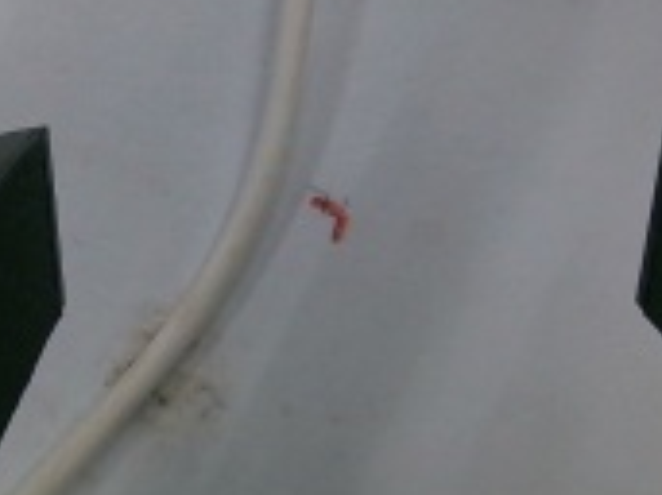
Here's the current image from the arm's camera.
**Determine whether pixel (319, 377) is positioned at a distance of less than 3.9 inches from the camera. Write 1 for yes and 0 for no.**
0

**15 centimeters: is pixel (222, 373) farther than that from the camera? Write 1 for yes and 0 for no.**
1

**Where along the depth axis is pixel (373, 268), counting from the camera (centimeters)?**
19.2 centimeters

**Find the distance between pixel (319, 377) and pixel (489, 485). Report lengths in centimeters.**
4.4 centimeters

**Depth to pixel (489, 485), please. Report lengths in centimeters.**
19.3 centimeters

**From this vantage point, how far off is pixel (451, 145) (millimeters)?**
192 millimeters

